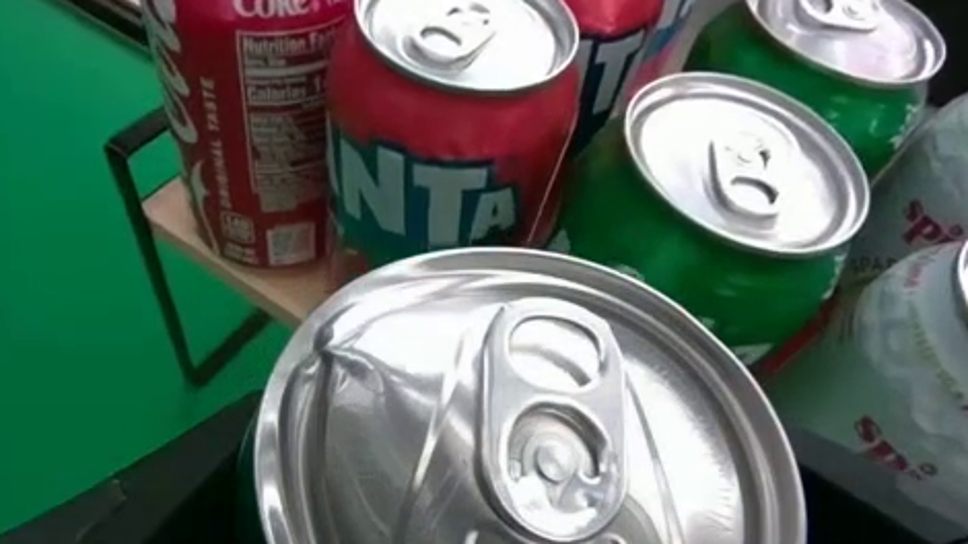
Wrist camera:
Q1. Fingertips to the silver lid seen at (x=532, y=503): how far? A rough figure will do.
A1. 0.04m

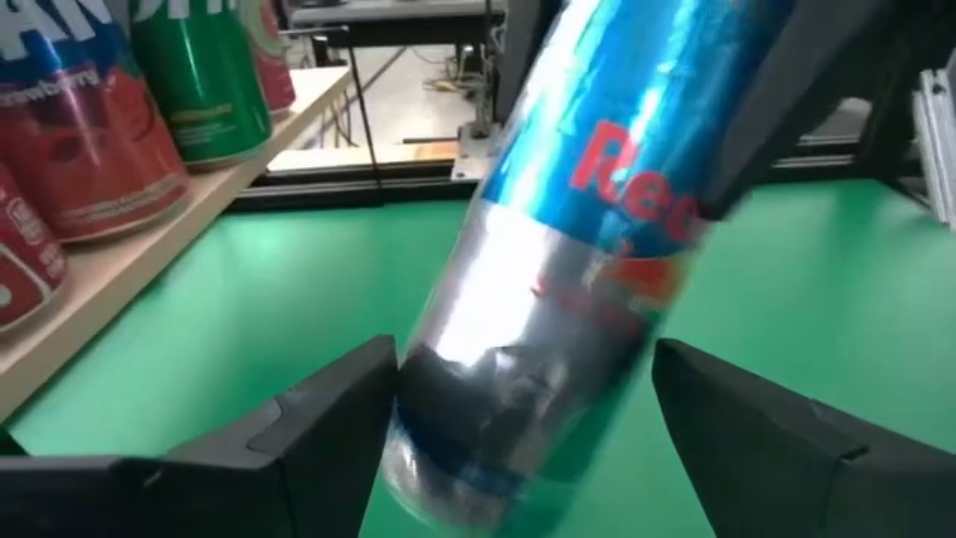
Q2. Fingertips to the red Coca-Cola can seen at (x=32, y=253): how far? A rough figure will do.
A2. 0.16m

